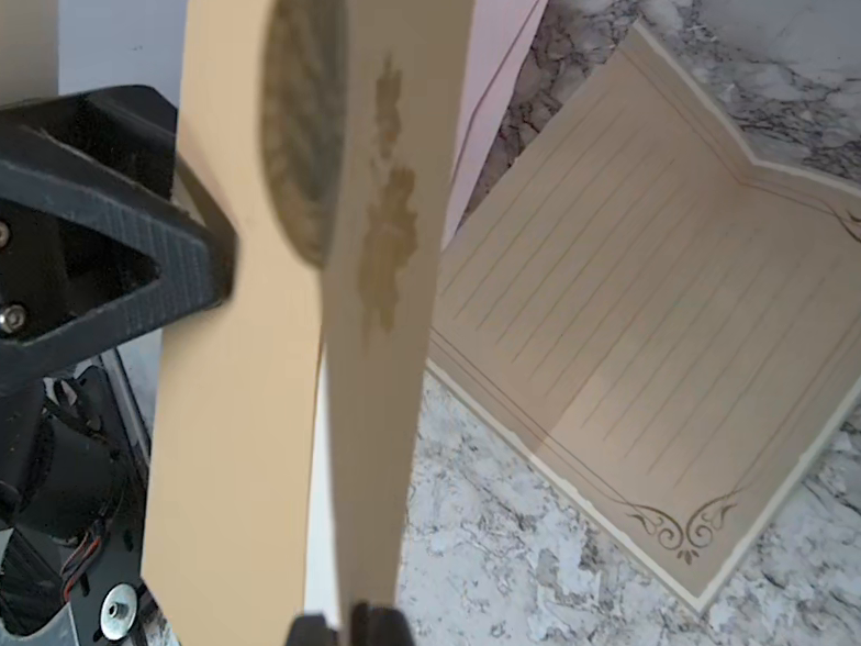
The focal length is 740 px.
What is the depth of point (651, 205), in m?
0.368
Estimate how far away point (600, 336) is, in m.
0.370
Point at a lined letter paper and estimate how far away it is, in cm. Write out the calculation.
Pixel: (670, 319)
Endpoints: (543, 472), (770, 163)
Size in pixels = √((770 - 543)² + (472 - 163)²) = 383 px
Actual size ≈ 18.3 cm
Depth = focal length · actual size / size in pixels = 740 · 18.3 / 383 = 35.4 cm
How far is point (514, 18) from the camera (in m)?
0.524
